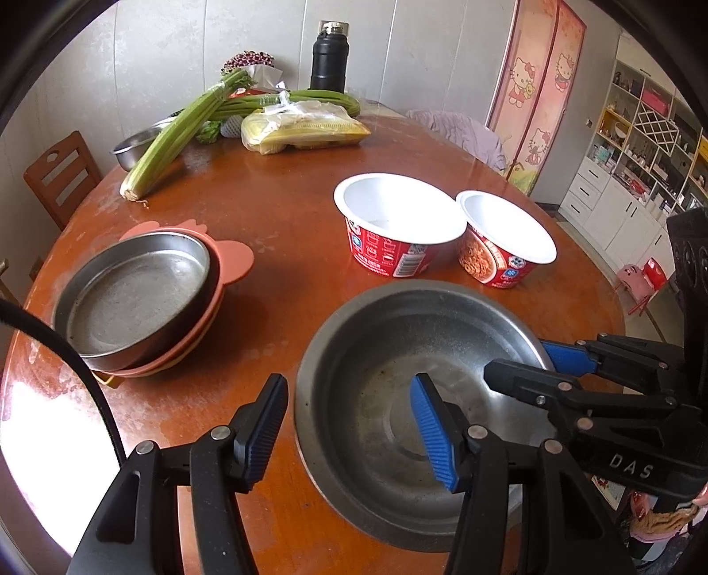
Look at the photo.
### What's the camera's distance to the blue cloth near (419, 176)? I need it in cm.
Not in the image.

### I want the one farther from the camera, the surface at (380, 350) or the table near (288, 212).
The table near (288, 212).

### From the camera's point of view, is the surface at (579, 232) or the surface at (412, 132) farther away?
The surface at (579, 232).

